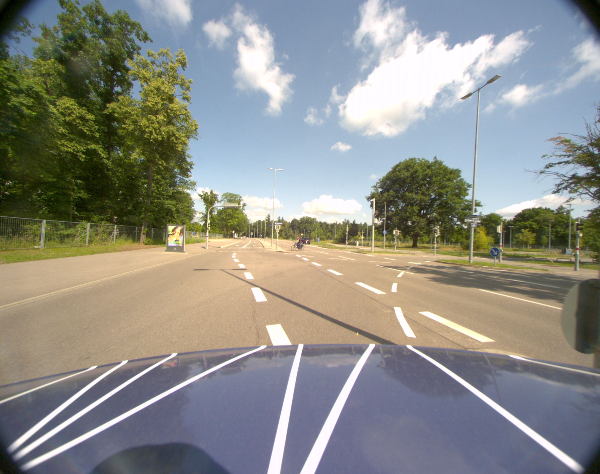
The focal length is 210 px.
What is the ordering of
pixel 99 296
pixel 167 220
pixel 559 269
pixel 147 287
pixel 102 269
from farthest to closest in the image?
pixel 167 220
pixel 559 269
pixel 102 269
pixel 147 287
pixel 99 296

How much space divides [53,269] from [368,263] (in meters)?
16.2

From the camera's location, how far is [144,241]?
21.9 metres

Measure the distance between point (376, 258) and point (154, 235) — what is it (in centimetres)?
3031

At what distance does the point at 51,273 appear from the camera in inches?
317

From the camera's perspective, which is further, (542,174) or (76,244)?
(542,174)

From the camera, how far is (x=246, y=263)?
13.5 m

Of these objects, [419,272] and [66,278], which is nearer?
[66,278]

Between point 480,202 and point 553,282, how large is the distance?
128ft

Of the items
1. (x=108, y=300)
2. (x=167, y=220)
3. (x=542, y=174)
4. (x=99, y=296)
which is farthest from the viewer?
(x=167, y=220)

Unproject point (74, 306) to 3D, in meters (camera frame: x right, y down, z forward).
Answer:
(-5.38, 1.58, 5.00)

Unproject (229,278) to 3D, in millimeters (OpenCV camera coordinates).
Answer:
(-2903, 1589, 8506)

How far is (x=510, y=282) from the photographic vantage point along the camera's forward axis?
8.99 m

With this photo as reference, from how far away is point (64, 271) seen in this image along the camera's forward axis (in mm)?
8640

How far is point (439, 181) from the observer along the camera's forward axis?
45574 mm

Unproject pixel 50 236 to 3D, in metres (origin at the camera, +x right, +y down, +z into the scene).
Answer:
(-18.04, -0.21, 15.17)

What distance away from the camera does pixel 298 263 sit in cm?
1332

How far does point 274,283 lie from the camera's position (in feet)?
25.3

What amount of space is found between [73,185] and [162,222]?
53.0 feet

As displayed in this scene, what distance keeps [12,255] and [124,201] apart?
41.9 ft

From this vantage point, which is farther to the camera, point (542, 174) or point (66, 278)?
point (542, 174)

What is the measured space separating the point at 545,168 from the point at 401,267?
2475 centimetres

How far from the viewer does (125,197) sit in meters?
24.6
